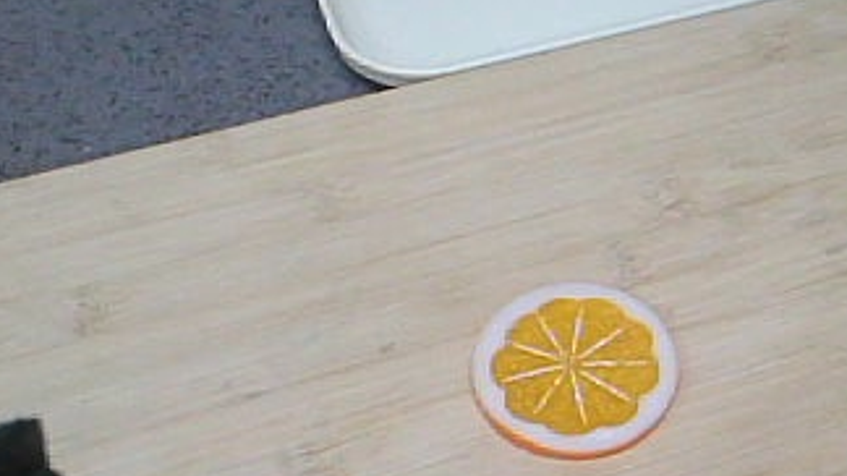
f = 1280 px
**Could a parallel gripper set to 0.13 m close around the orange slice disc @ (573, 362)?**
yes

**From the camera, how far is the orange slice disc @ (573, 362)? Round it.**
0.35 m

